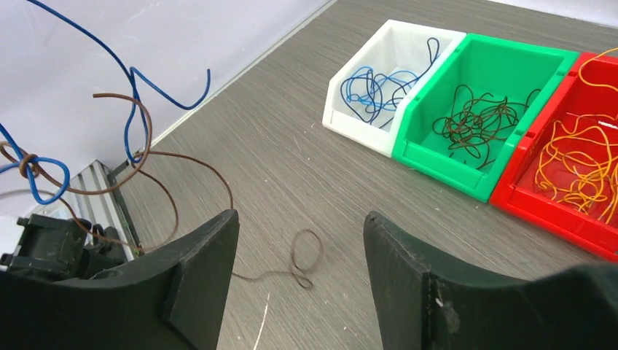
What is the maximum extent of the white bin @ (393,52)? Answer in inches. 7.4
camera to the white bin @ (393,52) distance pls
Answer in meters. 0.494
